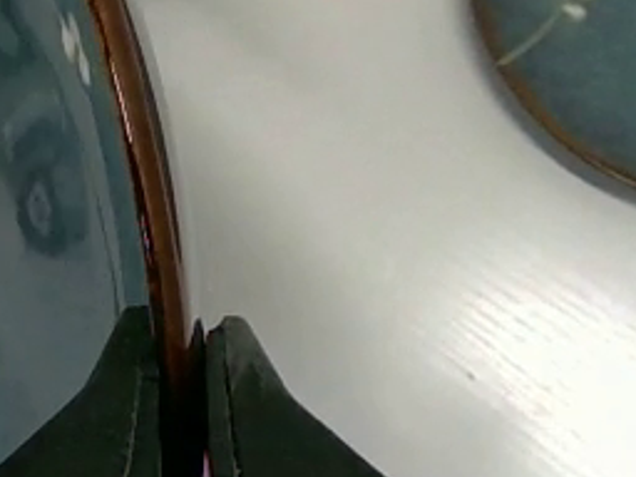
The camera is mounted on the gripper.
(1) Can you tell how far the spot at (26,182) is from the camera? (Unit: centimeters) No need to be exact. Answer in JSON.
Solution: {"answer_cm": 19}
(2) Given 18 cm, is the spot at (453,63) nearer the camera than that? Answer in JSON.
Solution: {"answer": false}
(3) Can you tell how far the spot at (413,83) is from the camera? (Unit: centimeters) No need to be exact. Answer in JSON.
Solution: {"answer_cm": 41}
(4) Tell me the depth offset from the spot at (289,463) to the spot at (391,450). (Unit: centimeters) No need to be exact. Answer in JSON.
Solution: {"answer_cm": 30}
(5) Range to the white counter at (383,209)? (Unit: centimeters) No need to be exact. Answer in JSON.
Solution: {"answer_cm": 40}
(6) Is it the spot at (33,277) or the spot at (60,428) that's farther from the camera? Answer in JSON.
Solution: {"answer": "spot at (33,277)"}
